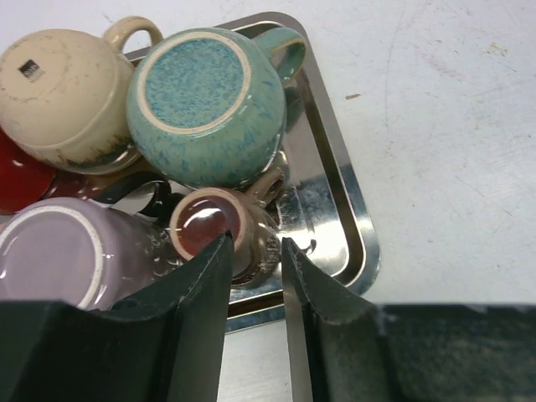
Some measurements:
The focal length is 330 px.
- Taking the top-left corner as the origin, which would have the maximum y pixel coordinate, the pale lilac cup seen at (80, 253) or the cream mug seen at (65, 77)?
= the pale lilac cup
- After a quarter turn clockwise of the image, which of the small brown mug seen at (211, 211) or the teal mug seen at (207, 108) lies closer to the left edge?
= the small brown mug
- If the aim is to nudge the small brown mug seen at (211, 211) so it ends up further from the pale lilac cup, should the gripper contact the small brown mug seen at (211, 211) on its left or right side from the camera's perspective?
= left
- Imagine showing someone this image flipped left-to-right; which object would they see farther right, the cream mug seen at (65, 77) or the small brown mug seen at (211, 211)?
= the cream mug
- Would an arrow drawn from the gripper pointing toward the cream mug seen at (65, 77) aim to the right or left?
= left
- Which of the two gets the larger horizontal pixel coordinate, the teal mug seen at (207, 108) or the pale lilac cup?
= the teal mug
